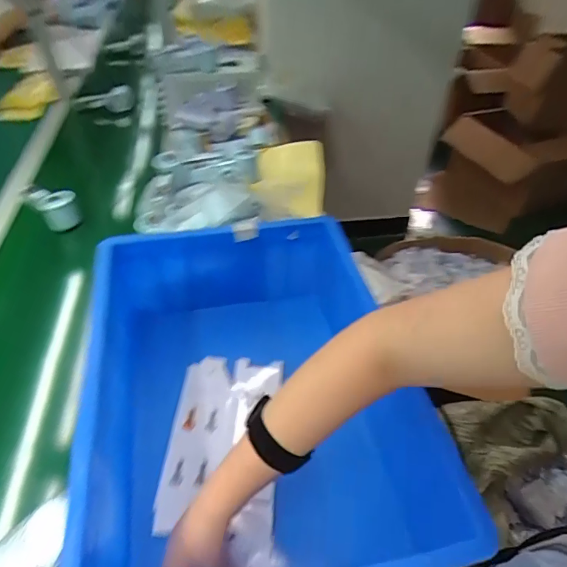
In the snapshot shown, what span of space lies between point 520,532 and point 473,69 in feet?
6.842

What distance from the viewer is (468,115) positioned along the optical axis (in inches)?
79.29

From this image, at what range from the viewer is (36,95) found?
115.0cm

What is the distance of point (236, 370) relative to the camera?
0.632m

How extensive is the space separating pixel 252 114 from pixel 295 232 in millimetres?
571

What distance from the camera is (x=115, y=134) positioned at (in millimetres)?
1356

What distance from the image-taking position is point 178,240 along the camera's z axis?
613mm

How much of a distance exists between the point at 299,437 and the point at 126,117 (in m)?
1.292

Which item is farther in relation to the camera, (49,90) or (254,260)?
(49,90)

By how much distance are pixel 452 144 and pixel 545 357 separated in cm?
234.4

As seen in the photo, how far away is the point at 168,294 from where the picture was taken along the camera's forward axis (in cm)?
67.1

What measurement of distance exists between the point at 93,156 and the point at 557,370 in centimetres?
148.7

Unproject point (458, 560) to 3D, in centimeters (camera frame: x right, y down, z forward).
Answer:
(13.9, 21.9, 33.6)

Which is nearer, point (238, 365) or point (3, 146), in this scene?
point (238, 365)

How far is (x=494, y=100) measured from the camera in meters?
2.304

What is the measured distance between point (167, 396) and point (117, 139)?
3.362ft

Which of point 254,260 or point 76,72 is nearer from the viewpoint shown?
point 254,260

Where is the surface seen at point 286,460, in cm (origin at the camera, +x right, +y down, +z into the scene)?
(0.3, 15.0, 35.8)

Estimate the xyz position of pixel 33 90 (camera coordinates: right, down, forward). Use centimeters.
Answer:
(-68.0, -52.5, 115.5)

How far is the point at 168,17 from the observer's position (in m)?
1.697

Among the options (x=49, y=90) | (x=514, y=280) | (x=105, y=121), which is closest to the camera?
(x=514, y=280)

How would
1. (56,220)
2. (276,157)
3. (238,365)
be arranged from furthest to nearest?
(276,157) > (56,220) > (238,365)

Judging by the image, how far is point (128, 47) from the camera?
57.71 inches
